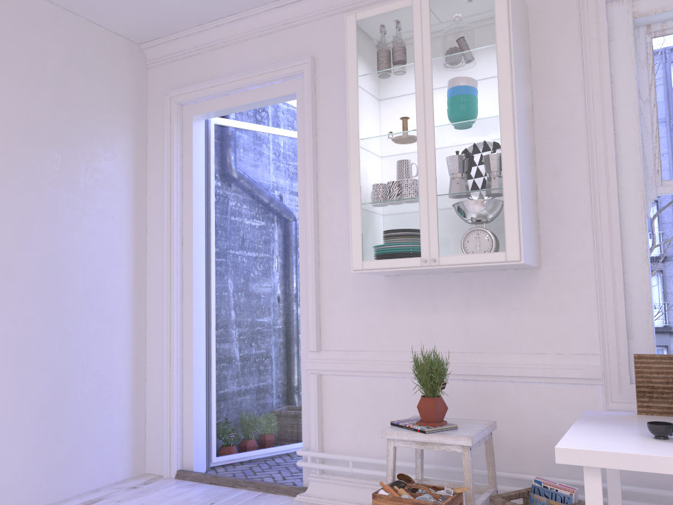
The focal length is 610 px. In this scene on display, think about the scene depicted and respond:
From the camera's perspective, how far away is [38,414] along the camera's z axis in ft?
11.1

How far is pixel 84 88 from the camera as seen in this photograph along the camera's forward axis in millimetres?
3822

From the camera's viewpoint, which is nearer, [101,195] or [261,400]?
[101,195]

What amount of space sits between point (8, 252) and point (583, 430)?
117 inches

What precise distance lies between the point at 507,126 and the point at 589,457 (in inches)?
55.8

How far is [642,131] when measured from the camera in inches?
113

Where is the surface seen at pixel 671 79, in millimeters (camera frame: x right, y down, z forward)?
(1559, -804, 2847)

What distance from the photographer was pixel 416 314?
3208 mm

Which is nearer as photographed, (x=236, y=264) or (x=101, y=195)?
(x=101, y=195)

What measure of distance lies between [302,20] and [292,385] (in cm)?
254

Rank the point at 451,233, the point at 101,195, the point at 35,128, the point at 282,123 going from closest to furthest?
the point at 451,233
the point at 35,128
the point at 101,195
the point at 282,123

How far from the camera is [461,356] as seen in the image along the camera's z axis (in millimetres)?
3070

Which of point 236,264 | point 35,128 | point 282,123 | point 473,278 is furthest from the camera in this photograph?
point 282,123

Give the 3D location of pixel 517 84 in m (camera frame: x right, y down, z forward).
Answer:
(0.80, -0.74, 2.71)

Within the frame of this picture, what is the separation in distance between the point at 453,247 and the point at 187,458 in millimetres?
2354

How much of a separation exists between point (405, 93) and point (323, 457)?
6.48 ft

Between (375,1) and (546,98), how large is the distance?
1.15 meters

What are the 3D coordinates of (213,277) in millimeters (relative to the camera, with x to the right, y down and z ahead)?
(-846, 171, 4197)

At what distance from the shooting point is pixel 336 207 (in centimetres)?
349

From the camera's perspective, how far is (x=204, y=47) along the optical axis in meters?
4.04

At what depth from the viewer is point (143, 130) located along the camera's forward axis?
4.23 meters

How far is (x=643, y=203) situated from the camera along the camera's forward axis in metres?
2.76

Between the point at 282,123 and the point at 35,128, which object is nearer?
the point at 35,128
